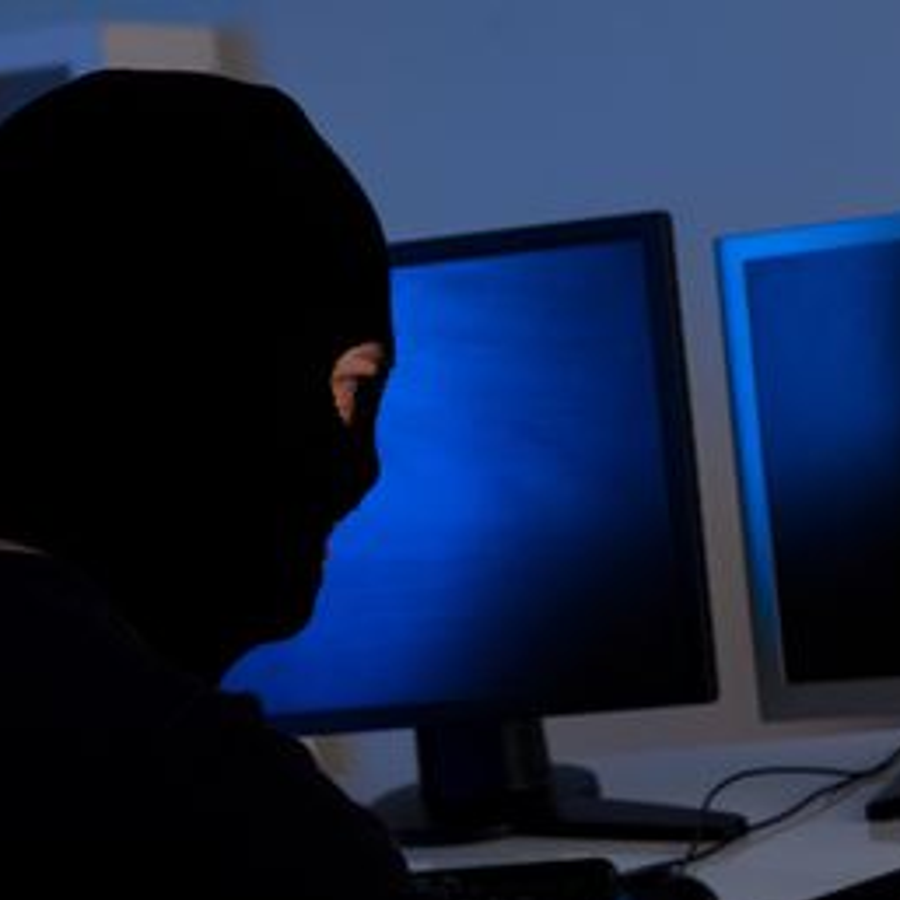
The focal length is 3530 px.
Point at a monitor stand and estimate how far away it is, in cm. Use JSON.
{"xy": [523, 793], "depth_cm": 238.1}
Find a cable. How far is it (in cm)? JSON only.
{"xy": [800, 803], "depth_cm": 231.6}
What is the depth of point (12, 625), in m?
1.538
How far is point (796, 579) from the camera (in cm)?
229.9
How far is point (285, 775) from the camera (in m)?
1.516
